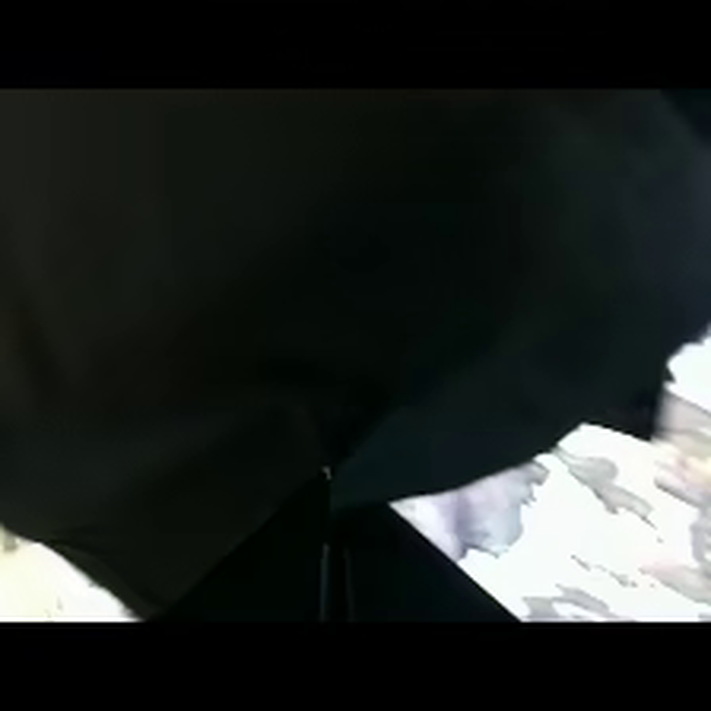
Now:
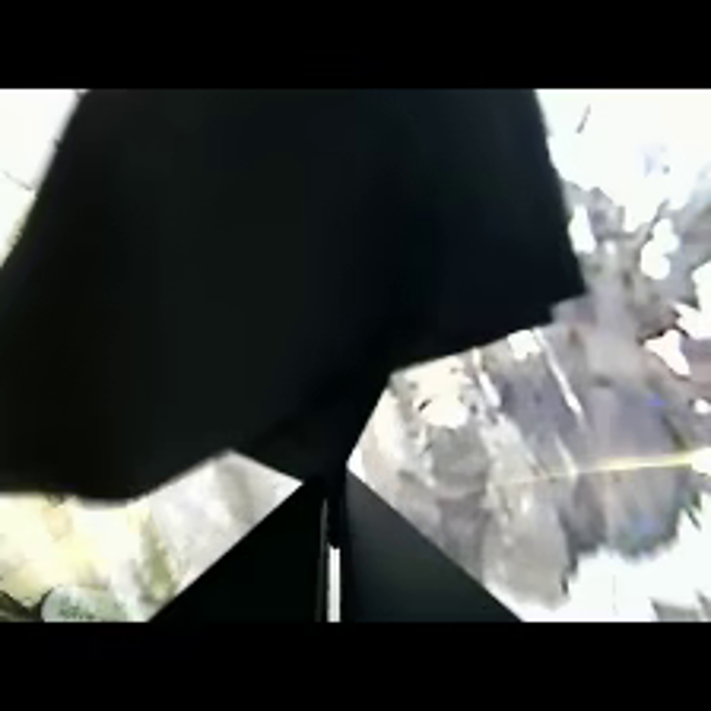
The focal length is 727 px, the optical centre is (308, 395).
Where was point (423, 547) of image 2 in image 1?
on the gripper
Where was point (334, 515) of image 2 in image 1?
on the gripper
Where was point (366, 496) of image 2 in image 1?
on the gripper
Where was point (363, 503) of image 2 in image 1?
on the gripper
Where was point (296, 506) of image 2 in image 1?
on the gripper
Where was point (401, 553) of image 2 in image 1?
on the gripper
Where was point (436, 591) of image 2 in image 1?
on the gripper
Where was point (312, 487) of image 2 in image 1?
on the gripper
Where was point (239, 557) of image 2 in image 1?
on the gripper
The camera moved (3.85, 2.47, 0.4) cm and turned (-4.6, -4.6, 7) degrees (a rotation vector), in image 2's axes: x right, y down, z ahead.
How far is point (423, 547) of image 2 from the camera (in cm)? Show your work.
In image 1: it moves with the camera, so can't triangulate
Depth by eye ≈ 14.9 cm
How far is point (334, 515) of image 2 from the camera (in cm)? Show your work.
In image 1: it moves with the camera, so can't triangulate
Depth by eye ≈ 17.8 cm
